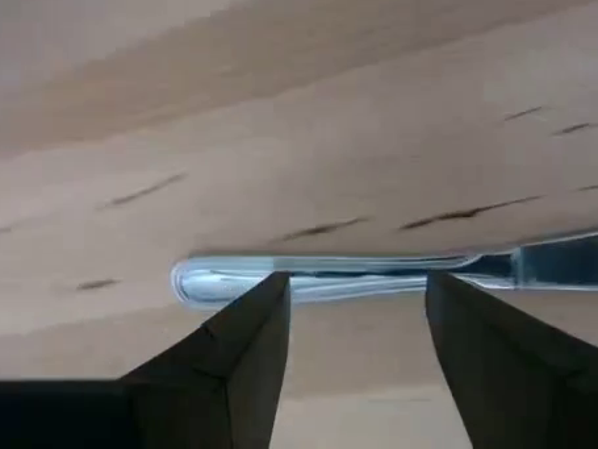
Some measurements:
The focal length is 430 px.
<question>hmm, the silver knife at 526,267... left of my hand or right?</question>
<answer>Right.</answer>
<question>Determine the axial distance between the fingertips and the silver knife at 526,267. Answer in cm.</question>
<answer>1.9 cm.</answer>
